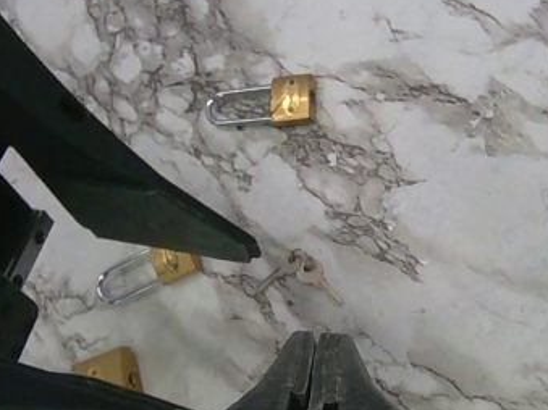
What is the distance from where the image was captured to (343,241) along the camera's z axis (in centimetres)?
37.1

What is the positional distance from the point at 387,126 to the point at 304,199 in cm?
6.5

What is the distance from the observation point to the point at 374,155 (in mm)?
377

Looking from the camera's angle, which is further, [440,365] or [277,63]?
[277,63]

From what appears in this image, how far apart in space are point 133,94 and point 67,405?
30.8cm

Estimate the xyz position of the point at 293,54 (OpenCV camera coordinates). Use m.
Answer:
(0.013, -0.096, 0.417)

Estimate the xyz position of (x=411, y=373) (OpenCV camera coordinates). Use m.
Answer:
(0.075, 0.092, 0.336)

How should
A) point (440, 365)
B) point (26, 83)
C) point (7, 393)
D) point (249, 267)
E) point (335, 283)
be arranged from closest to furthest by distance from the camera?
point (7, 393) → point (26, 83) → point (440, 365) → point (335, 283) → point (249, 267)

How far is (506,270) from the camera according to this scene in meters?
0.330

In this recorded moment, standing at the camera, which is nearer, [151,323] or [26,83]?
[26,83]

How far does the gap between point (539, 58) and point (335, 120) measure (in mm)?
123

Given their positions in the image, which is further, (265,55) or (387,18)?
(265,55)

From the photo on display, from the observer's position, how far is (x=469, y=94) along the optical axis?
0.363 m

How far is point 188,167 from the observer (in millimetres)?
427

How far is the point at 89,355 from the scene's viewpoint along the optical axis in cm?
42.1

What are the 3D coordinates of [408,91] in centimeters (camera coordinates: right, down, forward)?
(8.0, -6.7, 37.9)

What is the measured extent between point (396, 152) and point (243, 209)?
0.101m

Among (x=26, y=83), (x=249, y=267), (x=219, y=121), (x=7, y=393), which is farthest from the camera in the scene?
(x=219, y=121)

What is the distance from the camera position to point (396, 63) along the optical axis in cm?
38.7

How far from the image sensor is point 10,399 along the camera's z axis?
0.581 ft

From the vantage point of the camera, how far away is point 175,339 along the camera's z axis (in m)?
0.399

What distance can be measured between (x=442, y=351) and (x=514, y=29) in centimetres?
18.9

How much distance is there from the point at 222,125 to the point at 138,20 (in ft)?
0.379
